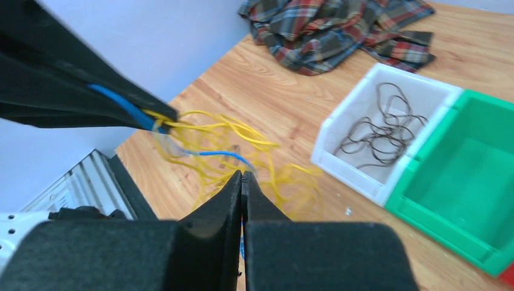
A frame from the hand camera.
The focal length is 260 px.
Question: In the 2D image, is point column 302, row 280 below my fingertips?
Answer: yes

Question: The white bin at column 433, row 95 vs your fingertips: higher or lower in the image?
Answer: higher

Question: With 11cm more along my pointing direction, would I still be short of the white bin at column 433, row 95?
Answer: yes

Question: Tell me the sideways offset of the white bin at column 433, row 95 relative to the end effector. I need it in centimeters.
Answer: right by 25.3cm

